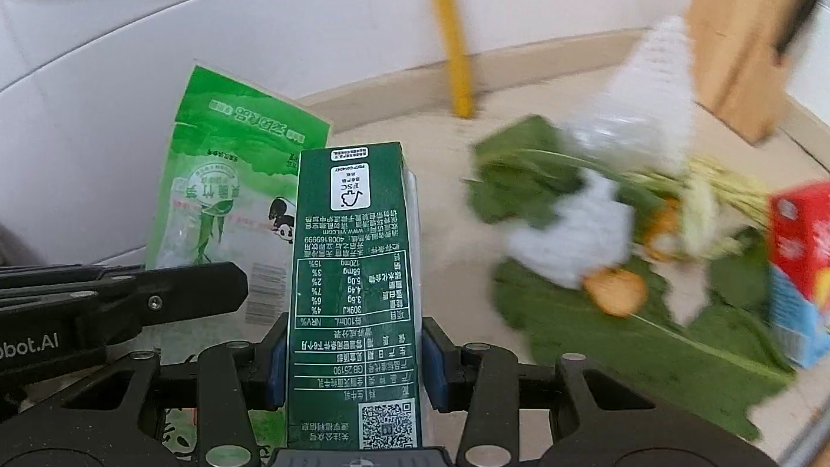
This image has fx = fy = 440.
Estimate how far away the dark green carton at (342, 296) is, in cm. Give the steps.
True size: about 3.8 cm
Edge pixels: (290, 298), (419, 295)
Apparent size = sqrt((419 - 290)^2 + (298 - 295)^2) = 129 px
Depth = focal length * true size / apparent size = 440 * 3.8 / 129 = 13.0 cm
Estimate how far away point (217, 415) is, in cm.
6.7
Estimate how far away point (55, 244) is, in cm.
45.8
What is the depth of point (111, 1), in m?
0.312
